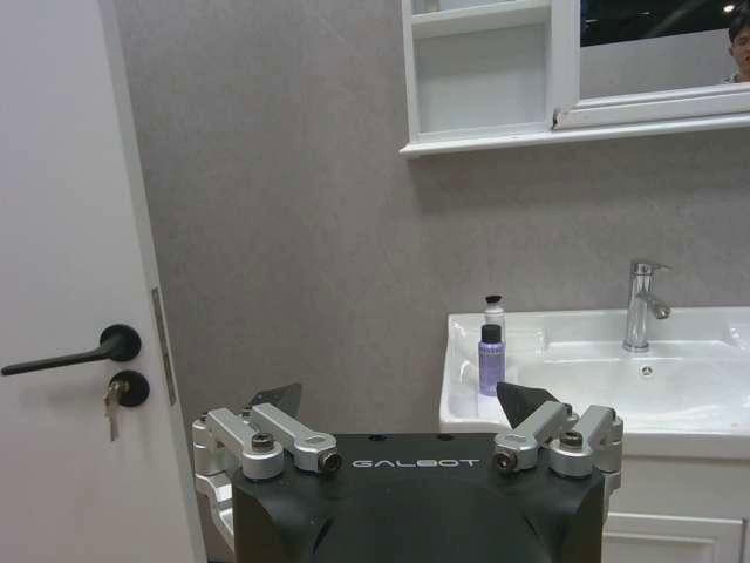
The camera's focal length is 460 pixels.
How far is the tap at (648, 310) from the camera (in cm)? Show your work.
Actual size ≈ 19.5 cm
Edge pixels: (644, 351), (653, 261)
Apparent size = √((653 - 644)² + (351 - 261)²) = 90 px
Depth = focal length × actual size / apparent size = 460 × 19.5 / 90 = 99.7 cm
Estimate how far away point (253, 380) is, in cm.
124.0
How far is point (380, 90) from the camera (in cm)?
102.5
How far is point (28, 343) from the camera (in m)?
0.620
